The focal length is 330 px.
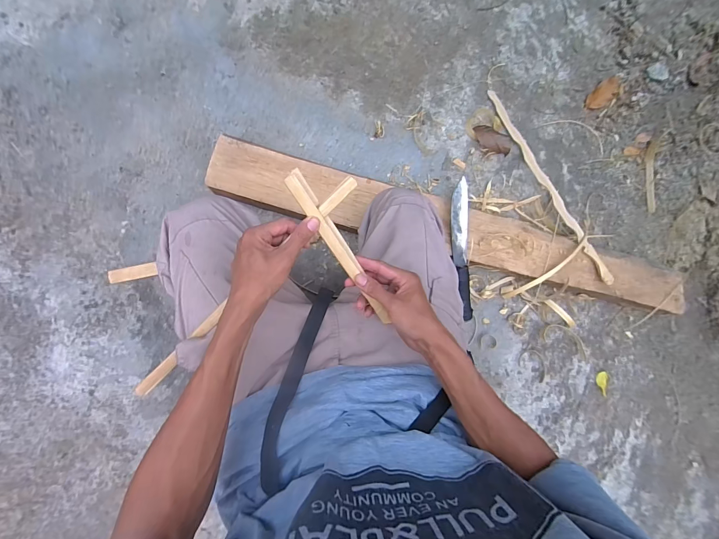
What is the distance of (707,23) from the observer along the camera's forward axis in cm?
87.5

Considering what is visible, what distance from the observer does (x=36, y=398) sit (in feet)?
2.17

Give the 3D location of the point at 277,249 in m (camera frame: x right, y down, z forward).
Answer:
(-0.099, -0.024, 0.397)

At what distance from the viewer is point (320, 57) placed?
2.520 feet

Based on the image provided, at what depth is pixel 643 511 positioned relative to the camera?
80.7 cm

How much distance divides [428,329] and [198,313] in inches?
12.57

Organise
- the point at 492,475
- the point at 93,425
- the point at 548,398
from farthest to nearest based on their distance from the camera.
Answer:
the point at 548,398, the point at 93,425, the point at 492,475

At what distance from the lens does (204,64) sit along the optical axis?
73.0 centimetres

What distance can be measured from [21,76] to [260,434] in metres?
0.88

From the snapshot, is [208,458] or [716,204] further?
[716,204]

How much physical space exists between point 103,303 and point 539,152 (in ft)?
3.47

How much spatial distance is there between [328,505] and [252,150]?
637 mm

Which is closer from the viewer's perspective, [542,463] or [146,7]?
[542,463]

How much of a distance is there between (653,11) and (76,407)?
166.0 centimetres

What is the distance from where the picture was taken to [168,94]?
719mm

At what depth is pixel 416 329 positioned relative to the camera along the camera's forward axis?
0.42m

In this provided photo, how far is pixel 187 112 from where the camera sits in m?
0.72

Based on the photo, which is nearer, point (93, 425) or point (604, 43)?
point (93, 425)

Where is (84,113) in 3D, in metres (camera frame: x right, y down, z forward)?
(-0.579, -0.328, 0.694)

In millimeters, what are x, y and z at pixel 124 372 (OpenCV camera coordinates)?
(-489, 213, 685)

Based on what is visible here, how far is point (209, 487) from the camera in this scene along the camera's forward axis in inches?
13.14

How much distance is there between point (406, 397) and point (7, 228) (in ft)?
2.79

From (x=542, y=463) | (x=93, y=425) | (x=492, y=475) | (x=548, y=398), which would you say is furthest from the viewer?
(x=548, y=398)
